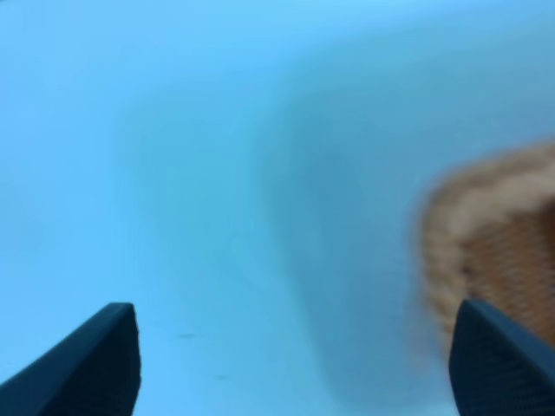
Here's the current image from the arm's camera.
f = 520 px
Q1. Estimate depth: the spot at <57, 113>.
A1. That's 12.5 inches.

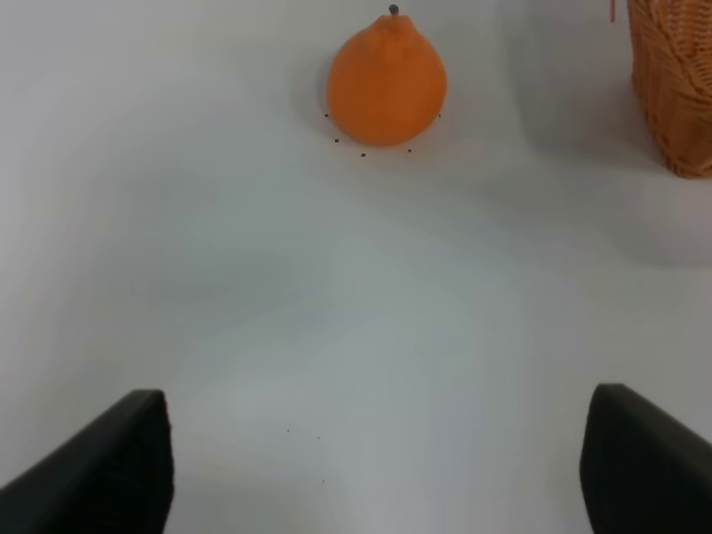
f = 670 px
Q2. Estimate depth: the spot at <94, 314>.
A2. That's 16.0 inches.

